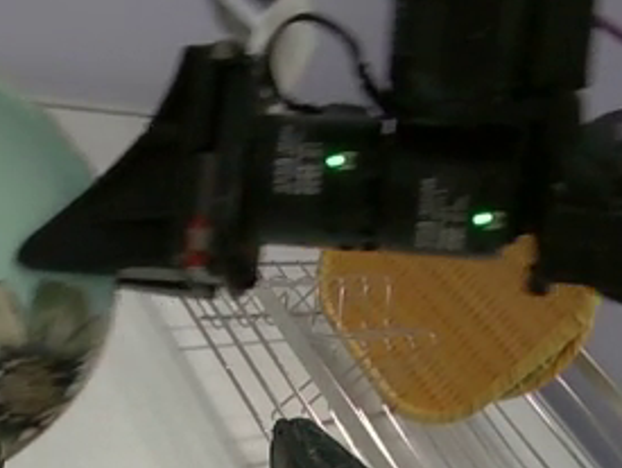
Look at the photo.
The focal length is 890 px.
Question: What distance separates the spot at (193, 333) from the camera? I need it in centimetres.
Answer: 68.5 cm

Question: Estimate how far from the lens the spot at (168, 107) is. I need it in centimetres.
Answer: 37.8 cm

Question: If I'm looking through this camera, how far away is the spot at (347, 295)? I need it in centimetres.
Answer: 75.8 cm

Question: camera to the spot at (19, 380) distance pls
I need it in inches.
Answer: 14.4 in

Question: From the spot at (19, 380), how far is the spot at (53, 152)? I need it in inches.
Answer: 4.1 in

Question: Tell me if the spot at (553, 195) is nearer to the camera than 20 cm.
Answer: no

